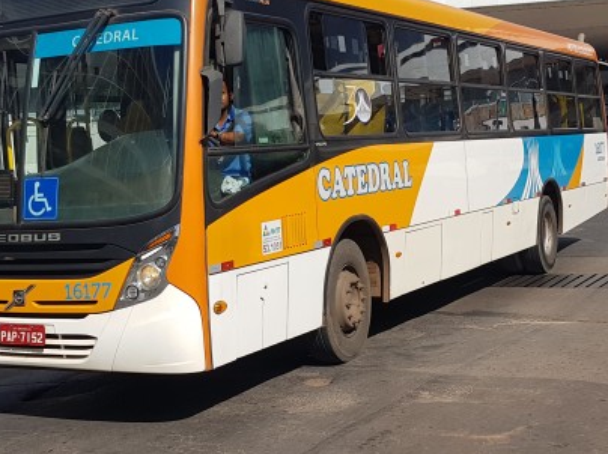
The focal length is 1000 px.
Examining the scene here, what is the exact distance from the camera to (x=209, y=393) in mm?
7585

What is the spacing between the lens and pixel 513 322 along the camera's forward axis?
397 inches

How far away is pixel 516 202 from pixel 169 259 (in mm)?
7179

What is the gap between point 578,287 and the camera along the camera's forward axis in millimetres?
12276

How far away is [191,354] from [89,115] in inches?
65.9

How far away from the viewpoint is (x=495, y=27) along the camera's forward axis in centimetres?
1230

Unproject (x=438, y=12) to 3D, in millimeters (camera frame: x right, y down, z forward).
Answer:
(1419, -2261, 10604)

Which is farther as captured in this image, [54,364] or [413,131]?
[413,131]

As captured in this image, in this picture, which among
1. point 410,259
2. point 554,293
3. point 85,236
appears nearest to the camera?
point 85,236

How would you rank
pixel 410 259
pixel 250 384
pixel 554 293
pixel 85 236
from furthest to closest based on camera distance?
pixel 554 293, pixel 410 259, pixel 250 384, pixel 85 236

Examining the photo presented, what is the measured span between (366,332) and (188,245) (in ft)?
9.05

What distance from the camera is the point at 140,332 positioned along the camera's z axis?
6209mm

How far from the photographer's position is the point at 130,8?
6546 millimetres

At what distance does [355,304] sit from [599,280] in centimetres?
550

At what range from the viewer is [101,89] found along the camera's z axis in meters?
6.43

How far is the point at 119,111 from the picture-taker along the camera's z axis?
21.0 feet

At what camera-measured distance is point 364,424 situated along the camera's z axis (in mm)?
6453

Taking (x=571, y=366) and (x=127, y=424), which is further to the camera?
(x=571, y=366)

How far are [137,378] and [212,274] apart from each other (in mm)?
2171

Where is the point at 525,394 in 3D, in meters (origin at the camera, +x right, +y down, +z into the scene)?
(1.54, 1.16, 7.13)

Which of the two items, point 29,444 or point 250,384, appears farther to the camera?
point 250,384

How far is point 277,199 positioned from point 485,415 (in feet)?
6.71

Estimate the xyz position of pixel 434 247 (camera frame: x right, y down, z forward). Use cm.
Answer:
(127, 20, 996)
